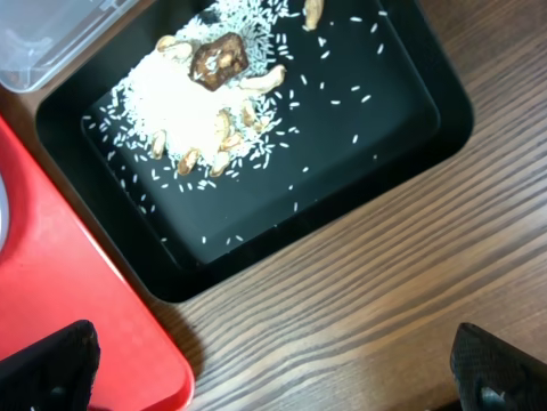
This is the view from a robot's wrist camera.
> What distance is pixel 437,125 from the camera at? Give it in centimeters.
about 26.4 cm
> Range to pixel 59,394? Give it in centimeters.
about 8.0 cm
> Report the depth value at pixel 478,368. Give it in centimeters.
about 8.3 cm
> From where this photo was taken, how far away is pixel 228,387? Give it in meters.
about 0.361 m
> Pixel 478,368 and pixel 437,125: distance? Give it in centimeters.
about 21.6 cm
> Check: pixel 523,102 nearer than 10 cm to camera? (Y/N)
N
